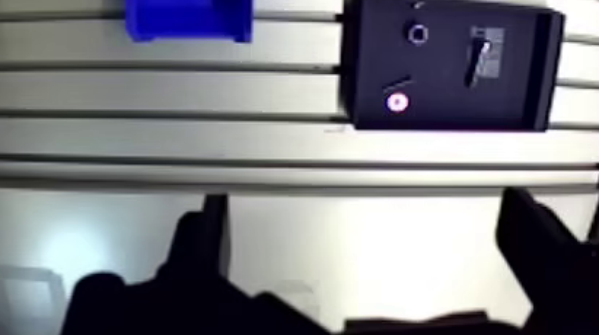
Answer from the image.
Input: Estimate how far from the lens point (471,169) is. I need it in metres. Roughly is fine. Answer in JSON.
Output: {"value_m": 0.59}
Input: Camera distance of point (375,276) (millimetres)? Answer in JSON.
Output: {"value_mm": 630}
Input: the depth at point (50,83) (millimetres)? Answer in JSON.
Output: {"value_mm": 506}
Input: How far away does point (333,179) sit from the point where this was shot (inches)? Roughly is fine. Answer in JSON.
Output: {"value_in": 23}
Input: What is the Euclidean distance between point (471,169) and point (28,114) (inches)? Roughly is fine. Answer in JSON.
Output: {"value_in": 19}
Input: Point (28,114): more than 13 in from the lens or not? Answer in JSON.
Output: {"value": true}
